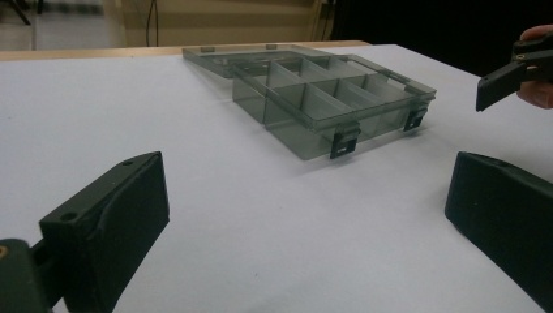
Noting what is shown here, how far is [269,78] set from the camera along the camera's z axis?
325 mm

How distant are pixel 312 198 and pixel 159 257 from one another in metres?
0.11

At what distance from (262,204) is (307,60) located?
210mm

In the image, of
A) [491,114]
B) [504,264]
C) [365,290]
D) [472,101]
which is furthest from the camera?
[472,101]

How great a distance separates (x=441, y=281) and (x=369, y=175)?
9.7 cm

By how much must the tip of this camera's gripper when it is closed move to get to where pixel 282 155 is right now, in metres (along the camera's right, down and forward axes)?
(-0.005, -0.003, 0.134)

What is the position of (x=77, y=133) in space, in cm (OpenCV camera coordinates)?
(-16.1, -1.9, 22.7)

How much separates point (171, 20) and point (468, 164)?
1633 millimetres

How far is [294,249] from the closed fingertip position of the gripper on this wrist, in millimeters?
80

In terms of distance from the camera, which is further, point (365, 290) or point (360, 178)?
point (360, 178)

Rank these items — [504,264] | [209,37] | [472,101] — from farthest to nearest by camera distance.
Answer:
[209,37] > [472,101] > [504,264]

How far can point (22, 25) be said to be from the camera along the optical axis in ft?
7.92

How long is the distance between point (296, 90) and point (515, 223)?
0.23 meters

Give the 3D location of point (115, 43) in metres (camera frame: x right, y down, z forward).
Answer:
(-0.886, -0.623, 1.548)

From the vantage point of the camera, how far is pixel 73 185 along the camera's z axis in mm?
183

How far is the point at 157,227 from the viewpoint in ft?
0.28

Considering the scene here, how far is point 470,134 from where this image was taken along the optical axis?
34.0 centimetres

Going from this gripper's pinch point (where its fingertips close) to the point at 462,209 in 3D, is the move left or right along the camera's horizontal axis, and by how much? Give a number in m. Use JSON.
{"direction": "right", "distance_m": 0.046}

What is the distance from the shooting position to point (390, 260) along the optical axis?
0.17 m

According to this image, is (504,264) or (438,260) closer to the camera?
(504,264)

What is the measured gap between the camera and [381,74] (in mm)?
345

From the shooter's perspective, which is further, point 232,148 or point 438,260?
point 232,148

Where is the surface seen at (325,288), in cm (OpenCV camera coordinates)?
(2.7, 7.2, 15.3)

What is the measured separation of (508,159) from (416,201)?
0.16 meters

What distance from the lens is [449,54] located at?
1.09 m

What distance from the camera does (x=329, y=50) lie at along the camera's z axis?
0.56m

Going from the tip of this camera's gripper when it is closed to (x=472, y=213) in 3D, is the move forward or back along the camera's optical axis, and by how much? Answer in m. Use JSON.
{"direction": "back", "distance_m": 0.030}
